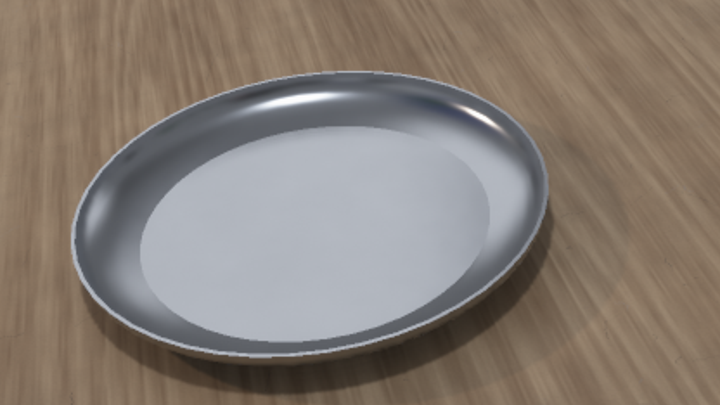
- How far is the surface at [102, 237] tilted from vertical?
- 63°
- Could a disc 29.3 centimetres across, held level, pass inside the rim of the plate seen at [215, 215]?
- no
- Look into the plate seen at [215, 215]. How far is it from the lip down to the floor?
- 1.6 centimetres
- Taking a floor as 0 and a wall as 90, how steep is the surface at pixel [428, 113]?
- 25°
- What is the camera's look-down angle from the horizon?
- 36°
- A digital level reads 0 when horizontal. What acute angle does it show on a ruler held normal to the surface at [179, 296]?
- 90°
